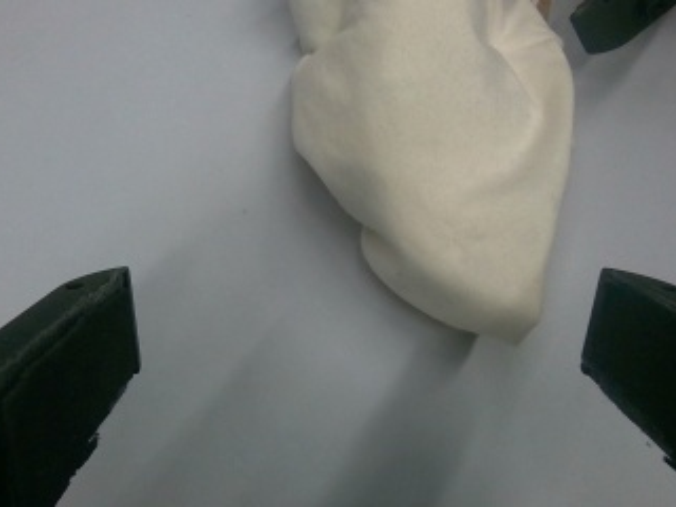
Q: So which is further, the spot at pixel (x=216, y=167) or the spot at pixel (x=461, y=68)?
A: The spot at pixel (x=216, y=167) is farther.
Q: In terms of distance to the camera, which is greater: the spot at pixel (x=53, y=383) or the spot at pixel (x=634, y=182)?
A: The spot at pixel (x=634, y=182) is farther.
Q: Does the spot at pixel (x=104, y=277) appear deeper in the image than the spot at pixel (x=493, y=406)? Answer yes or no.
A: No
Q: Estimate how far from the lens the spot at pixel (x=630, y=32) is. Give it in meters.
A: Close to 0.171 metres.
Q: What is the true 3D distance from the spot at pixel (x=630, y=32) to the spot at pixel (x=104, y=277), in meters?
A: roughly 0.194 metres
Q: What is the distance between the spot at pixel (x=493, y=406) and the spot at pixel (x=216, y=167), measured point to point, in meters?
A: About 0.116 metres apart.
